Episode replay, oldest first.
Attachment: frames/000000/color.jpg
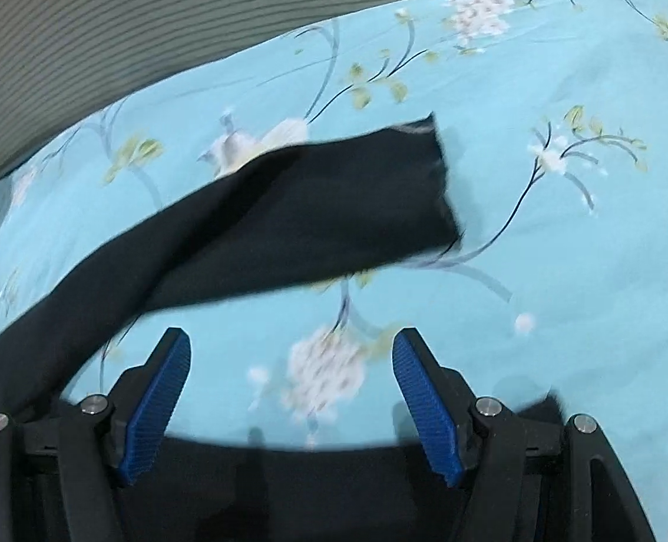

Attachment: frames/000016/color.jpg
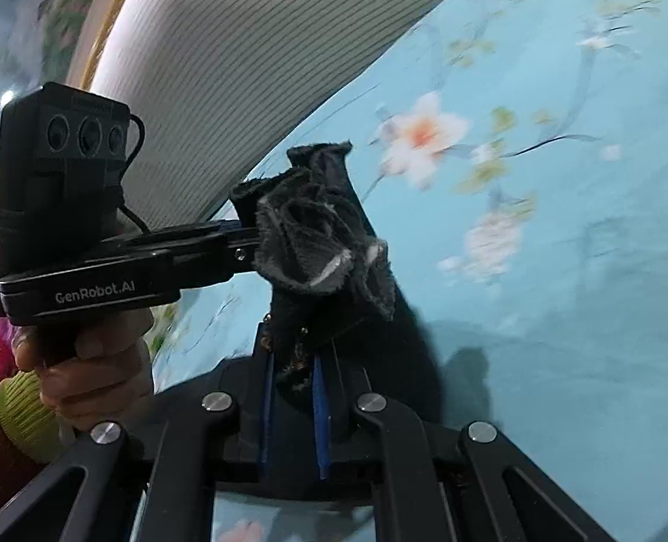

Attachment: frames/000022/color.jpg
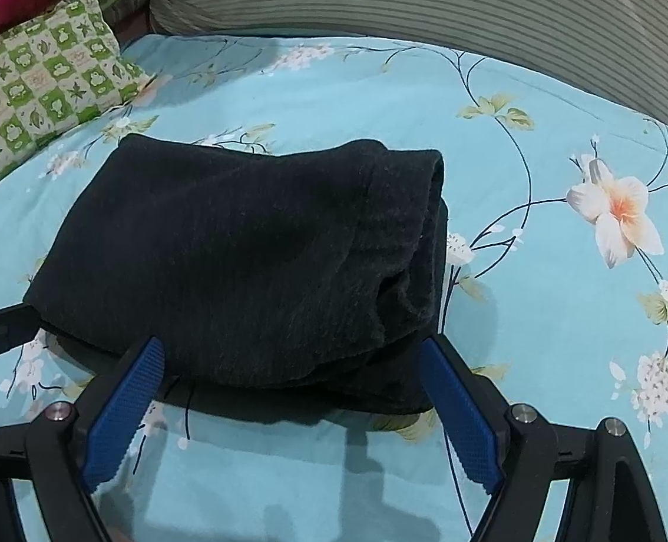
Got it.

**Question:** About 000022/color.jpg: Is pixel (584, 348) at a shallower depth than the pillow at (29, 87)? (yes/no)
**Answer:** yes

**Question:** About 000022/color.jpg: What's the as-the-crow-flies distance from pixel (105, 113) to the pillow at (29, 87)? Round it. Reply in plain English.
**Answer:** The vector from pixel (105, 113) to the pillow at (29, 87) has a length of 12 centimetres.

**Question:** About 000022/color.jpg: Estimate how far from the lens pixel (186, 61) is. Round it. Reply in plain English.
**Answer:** Looking through the camera, pixel (186, 61) is about 42 centimetres away.

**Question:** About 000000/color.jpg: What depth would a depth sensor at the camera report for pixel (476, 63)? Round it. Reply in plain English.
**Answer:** The camera's distance to pixel (476, 63) comes out to 23 centimetres.

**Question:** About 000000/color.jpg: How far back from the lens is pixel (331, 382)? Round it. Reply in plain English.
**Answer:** Pixel (331, 382) is at a depth of 18 centimetres.

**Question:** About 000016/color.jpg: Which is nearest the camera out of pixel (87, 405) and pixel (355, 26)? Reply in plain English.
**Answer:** Pixel (87, 405) and pixel (355, 26) differ in depth, and the closer of them is pixel (87, 405).

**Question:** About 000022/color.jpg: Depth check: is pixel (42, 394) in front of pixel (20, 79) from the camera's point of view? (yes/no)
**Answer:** yes

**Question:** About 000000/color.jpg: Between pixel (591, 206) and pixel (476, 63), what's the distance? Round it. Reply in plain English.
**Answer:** Measured point to point, pixel (591, 206) and pixel (476, 63) are 14 centimetres apart.

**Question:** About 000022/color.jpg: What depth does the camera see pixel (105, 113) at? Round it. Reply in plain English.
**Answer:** Seen from the camera, pixel (105, 113) lies at a depth of 38 centimetres.

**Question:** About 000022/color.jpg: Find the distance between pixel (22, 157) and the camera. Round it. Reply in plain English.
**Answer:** Measured from the camera, pixel (22, 157) is 31 centimetres away.

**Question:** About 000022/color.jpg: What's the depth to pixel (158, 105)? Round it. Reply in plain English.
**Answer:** As far as I can tell, pixel (158, 105) is 37 centimetres from the camera.

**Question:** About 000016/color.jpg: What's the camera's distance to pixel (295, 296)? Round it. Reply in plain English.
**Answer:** The z-distance from the camera to pixel (295, 296) is 10 centimetres.

